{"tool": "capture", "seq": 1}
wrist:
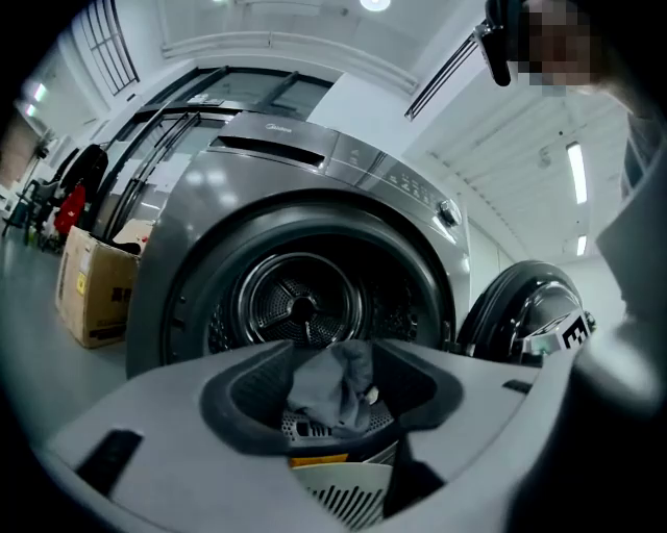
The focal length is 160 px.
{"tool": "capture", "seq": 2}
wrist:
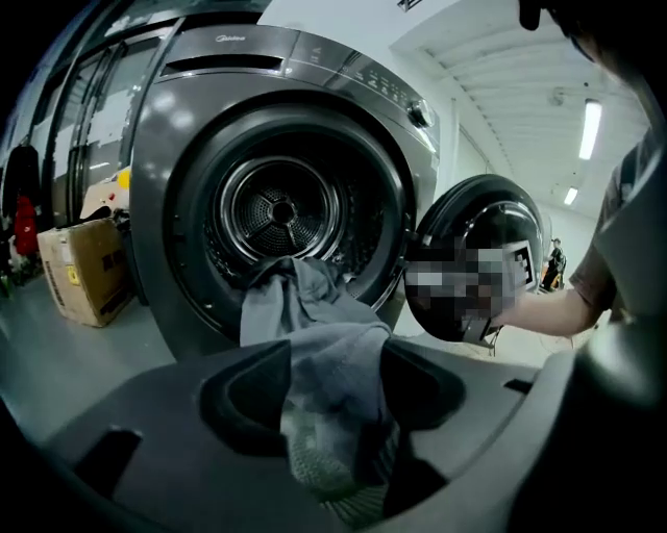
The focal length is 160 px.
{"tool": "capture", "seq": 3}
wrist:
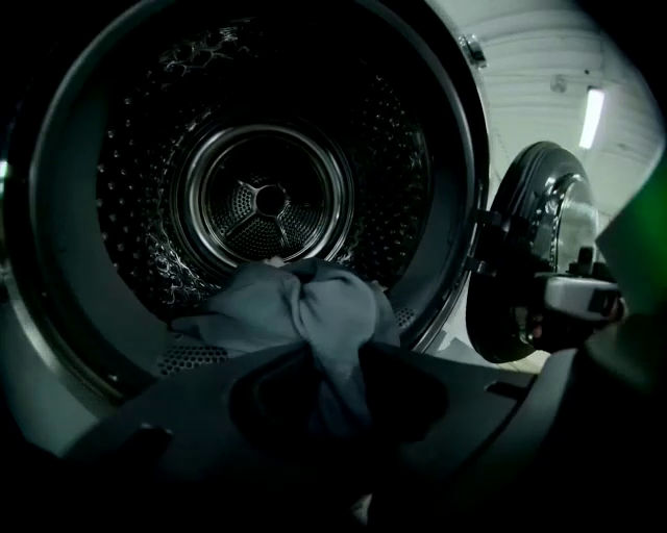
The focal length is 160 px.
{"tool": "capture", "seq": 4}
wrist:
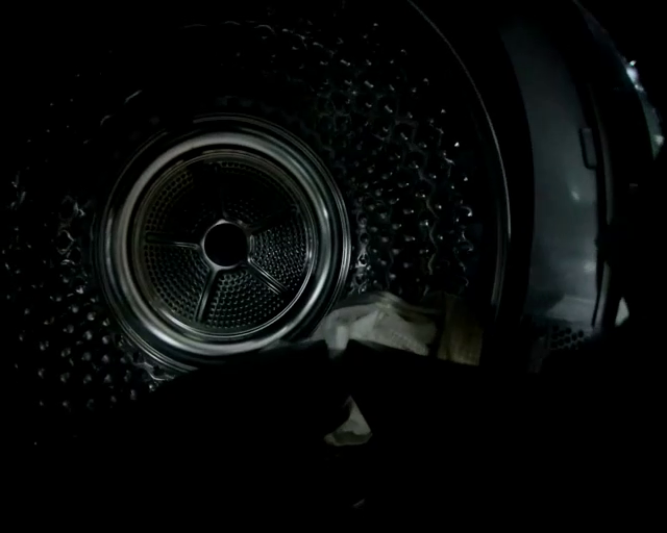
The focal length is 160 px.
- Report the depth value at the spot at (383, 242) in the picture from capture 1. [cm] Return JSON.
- {"estimate_cm": 24.3}
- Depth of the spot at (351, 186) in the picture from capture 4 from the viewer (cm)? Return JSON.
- {"estimate_cm": 34.1}
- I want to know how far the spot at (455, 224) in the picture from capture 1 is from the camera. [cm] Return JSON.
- {"estimate_cm": 29.4}
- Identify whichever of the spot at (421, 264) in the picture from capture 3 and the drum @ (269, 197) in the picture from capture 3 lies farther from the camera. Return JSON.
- {"estimate": "drum @ (269, 197) in the picture from capture 3"}
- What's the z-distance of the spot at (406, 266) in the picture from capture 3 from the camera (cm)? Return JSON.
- {"estimate_cm": 26.1}
